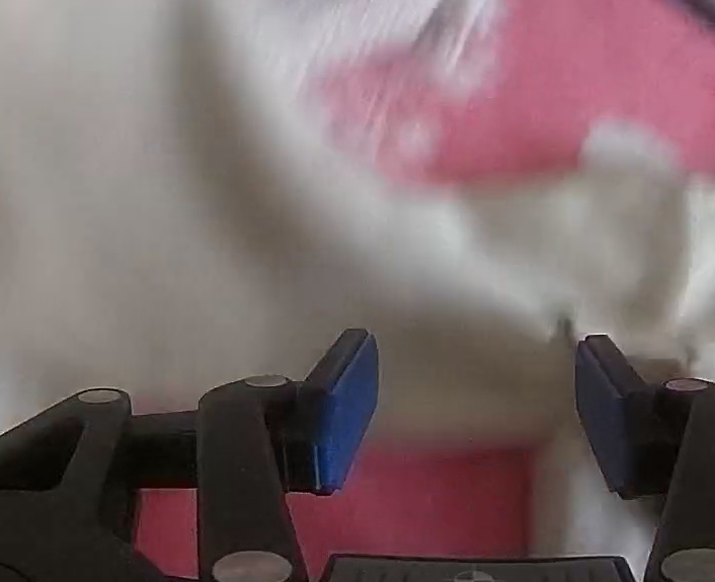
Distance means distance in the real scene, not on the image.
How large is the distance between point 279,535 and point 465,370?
0.23 m

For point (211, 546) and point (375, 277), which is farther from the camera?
point (375, 277)

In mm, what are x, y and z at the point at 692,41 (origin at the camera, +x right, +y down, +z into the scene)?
(272, -201, 556)

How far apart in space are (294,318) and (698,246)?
23.9 cm

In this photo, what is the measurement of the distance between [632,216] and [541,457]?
0.15m

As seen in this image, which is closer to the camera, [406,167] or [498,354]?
[498,354]

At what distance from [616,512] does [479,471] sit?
6.1 cm

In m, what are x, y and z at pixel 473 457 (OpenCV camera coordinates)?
(0.046, 0.069, 0.306)

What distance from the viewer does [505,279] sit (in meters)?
0.35

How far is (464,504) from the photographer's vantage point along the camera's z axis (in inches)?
11.58

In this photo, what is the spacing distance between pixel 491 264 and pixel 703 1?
1.310 ft

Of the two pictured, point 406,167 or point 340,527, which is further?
point 406,167

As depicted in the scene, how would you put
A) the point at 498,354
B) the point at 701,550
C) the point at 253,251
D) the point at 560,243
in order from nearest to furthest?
1. the point at 701,550
2. the point at 253,251
3. the point at 498,354
4. the point at 560,243

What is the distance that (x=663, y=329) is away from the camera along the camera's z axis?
0.36m

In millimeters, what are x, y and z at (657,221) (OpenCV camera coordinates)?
(159, -35, 381)

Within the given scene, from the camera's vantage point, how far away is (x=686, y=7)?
58.1cm

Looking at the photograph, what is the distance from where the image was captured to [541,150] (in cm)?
41.6

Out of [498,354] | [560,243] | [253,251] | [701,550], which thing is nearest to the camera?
[701,550]

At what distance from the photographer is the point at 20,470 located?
0.09 metres

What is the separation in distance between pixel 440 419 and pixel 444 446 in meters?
0.01

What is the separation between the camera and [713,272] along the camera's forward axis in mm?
394

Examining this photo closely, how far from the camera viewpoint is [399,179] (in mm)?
368

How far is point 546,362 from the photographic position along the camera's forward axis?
315 mm
